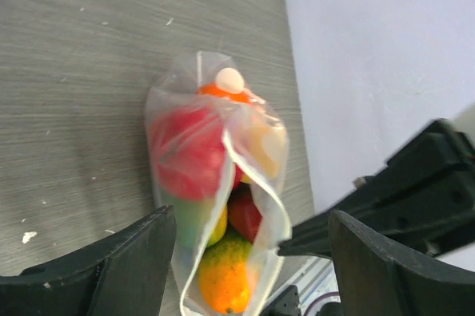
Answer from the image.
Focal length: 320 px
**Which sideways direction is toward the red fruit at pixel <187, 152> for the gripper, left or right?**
left

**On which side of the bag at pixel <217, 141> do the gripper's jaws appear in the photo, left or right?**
right

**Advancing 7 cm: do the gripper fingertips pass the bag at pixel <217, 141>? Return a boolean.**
false

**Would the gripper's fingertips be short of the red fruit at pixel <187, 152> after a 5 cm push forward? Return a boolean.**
true

